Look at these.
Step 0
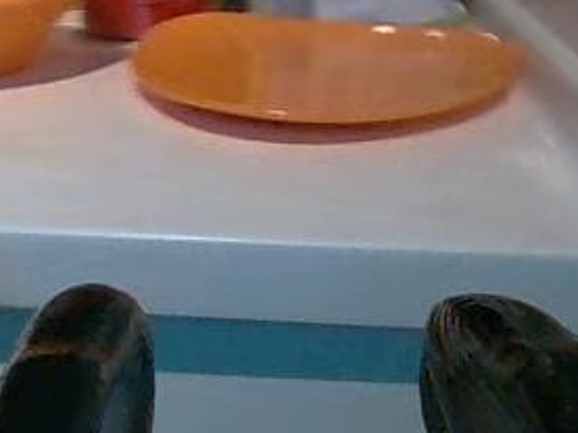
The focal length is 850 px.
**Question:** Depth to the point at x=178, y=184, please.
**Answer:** 14.0 inches.

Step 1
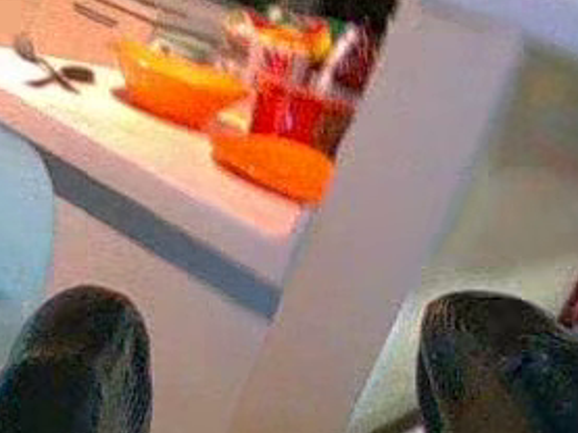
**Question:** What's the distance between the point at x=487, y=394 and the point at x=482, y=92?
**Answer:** 19.0 inches.

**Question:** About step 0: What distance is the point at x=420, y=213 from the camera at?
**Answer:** 13.1 inches.

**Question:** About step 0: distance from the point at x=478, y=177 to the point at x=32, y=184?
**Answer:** 7.5 inches.

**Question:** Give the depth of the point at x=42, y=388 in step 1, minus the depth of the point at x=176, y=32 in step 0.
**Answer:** -18.2 inches.

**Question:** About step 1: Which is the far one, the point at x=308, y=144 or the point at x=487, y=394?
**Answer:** The point at x=308, y=144.

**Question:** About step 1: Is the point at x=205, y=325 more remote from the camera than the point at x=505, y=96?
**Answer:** Yes.

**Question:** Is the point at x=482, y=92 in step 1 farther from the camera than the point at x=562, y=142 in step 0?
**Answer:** Yes.

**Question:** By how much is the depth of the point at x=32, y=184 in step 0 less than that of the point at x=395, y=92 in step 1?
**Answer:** 8.5 inches.

